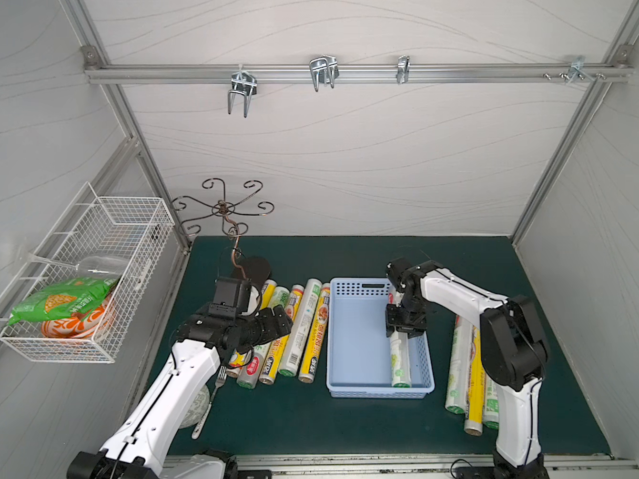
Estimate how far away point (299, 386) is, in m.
0.896
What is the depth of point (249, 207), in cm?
87.0
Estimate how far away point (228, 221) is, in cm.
89.8
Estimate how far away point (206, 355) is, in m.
0.518
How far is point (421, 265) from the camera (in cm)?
75.1
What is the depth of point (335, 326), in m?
1.008
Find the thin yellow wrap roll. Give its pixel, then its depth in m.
(310, 362), 0.902 m
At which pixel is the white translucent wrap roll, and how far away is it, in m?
(289, 368), 0.888 m
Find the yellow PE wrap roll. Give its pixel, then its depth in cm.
(277, 351), 92.1 cm
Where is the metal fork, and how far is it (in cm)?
(222, 373), 91.0 cm
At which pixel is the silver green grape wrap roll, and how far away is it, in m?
(252, 375), 0.877 m
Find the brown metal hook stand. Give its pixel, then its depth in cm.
(225, 210), 86.2 cm
